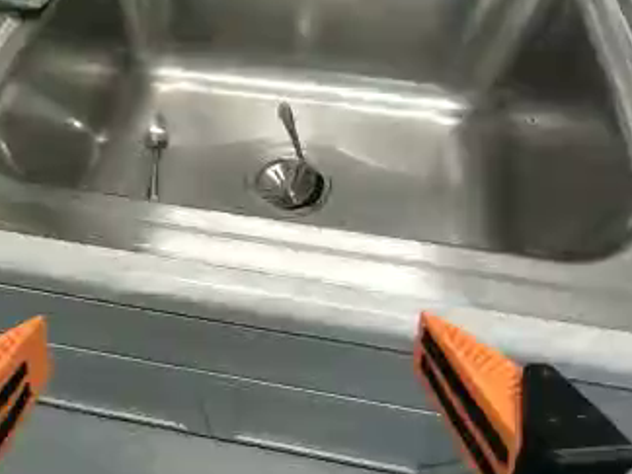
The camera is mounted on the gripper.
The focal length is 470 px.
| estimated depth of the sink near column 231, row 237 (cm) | 32 |
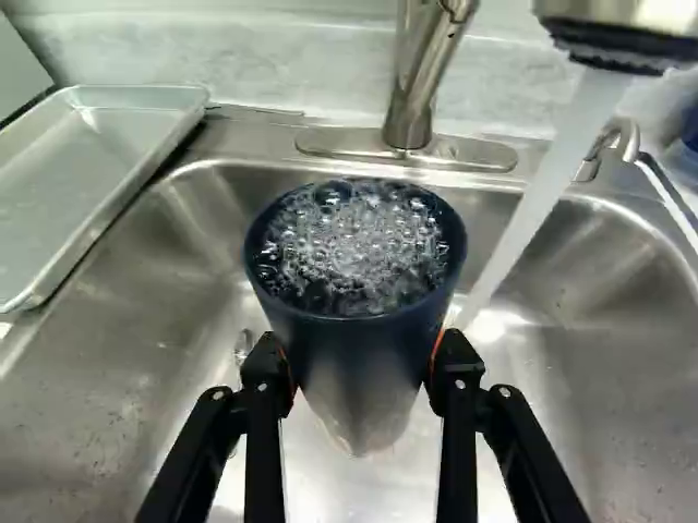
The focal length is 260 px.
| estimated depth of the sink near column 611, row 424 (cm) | 27 |
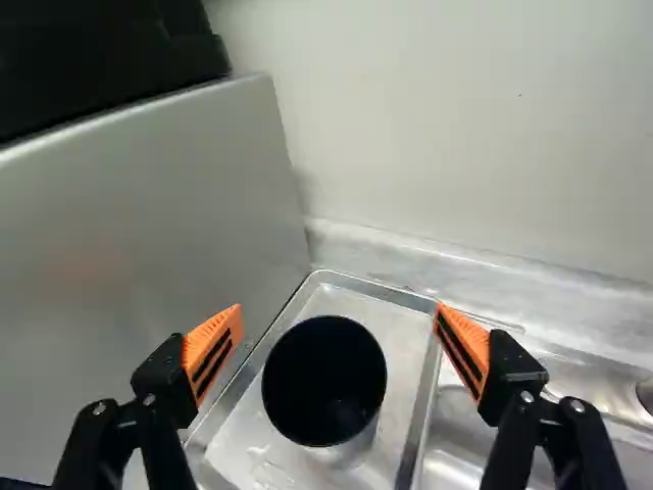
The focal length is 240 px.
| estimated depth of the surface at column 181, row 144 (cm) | 19 |
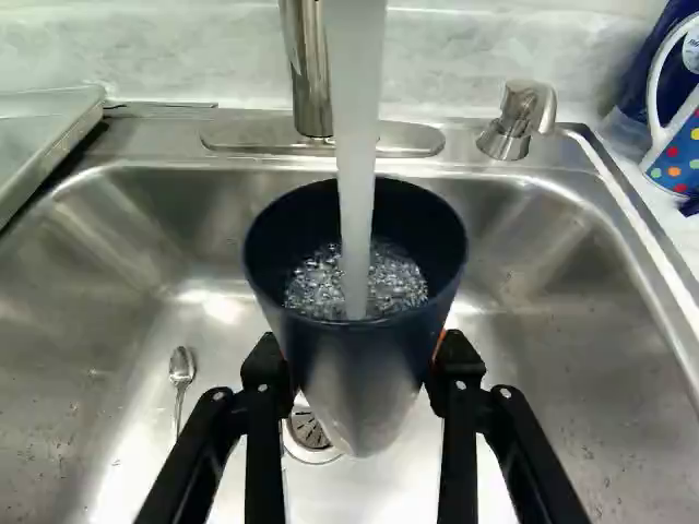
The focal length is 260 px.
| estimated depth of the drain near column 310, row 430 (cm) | 33 |
